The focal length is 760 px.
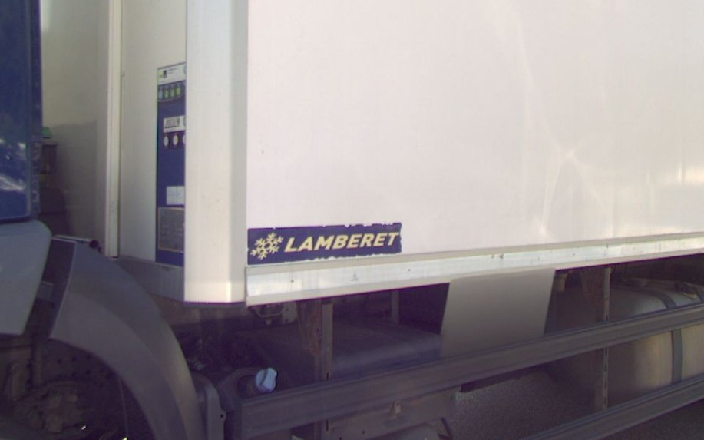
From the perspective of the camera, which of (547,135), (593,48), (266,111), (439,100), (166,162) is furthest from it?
(593,48)

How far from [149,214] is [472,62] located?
3.95ft

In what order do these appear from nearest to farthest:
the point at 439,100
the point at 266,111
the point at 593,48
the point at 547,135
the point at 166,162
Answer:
the point at 266,111, the point at 166,162, the point at 439,100, the point at 547,135, the point at 593,48

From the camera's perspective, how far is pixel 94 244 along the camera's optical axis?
260cm

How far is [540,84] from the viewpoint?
291 cm

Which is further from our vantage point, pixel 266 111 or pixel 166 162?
pixel 166 162

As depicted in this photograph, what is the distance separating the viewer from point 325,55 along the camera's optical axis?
2.12 m

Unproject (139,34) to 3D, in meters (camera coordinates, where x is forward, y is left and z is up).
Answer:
(2.43, 0.69, 0.58)

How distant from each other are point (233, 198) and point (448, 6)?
1024 mm

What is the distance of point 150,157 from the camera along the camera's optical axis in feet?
7.99

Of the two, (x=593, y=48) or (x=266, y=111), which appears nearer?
(x=266, y=111)

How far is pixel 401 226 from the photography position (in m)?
2.40

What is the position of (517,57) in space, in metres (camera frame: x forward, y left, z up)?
(2.81, -0.61, 0.58)

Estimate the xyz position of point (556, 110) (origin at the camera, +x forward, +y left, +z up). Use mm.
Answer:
(2963, -790, 410)

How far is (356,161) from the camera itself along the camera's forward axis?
227 cm

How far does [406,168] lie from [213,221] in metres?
0.67

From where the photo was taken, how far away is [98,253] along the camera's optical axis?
2604 mm

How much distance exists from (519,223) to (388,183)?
0.69 meters

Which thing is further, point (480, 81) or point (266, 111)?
point (480, 81)

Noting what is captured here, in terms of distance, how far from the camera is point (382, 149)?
232 centimetres

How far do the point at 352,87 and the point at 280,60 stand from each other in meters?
0.27

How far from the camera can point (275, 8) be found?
6.55 feet

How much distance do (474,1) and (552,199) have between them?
81cm
